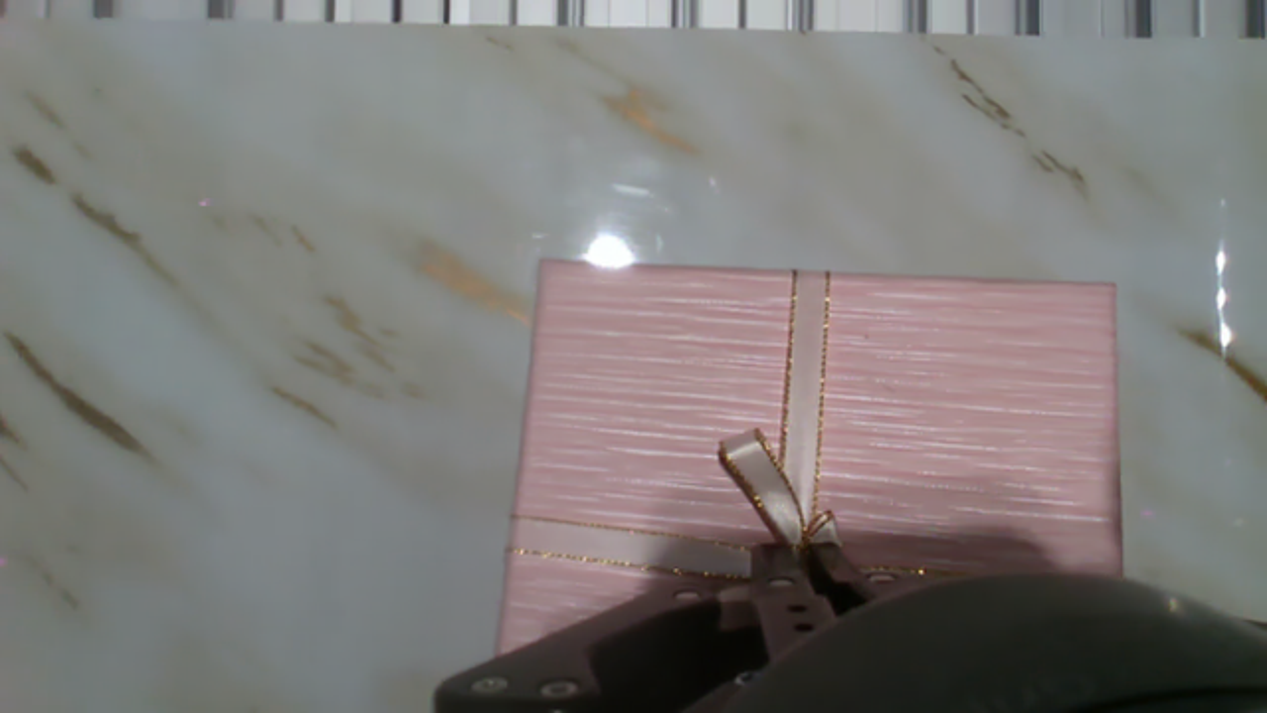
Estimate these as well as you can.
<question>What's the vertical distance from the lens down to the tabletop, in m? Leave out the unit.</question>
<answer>0.345</answer>
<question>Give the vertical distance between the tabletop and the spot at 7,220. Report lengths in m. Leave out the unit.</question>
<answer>0.000</answer>
